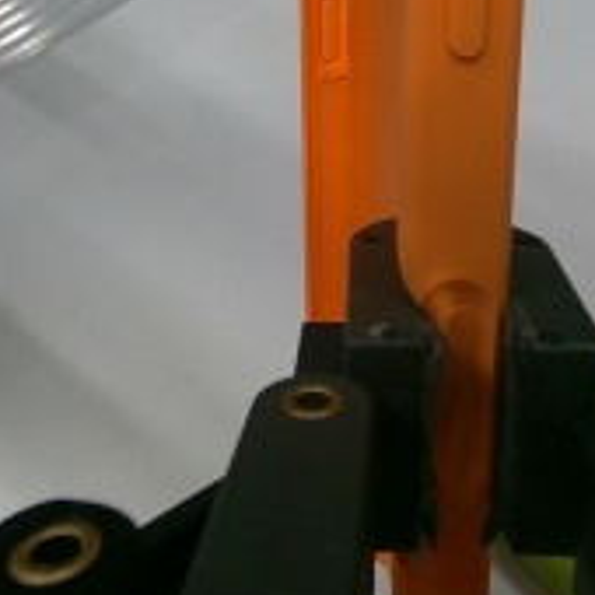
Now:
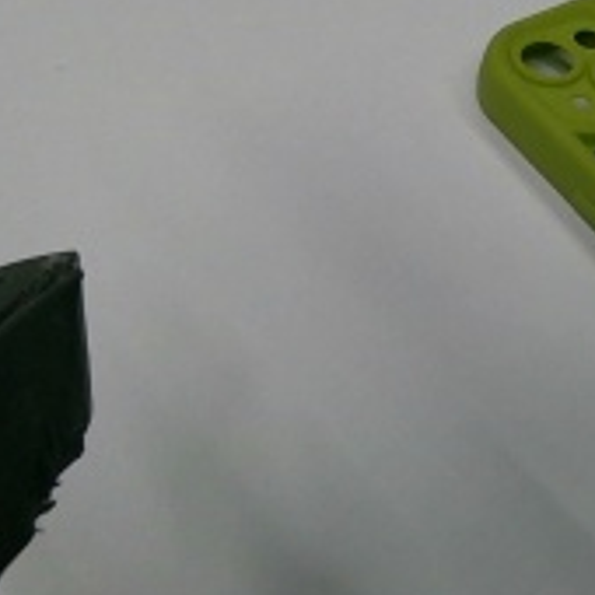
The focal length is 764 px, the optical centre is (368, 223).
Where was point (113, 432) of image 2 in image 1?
out of view
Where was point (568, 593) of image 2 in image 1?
out of view
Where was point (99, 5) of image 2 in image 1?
[53, 453]
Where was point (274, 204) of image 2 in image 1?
out of view
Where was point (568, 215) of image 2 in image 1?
out of view
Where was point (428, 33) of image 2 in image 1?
hidden
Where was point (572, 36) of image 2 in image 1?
hidden
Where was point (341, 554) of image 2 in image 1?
out of view
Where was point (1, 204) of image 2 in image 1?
out of view
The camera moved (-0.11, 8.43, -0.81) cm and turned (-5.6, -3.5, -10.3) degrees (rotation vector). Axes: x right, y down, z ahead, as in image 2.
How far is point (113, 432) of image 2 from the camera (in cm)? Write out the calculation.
In image 1: out of view, so can't triangulate
Estimated depth ≈ 13.7 cm
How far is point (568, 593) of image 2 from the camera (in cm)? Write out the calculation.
In image 1: out of view, so can't triangulate
Estimated depth ≈ 12.2 cm
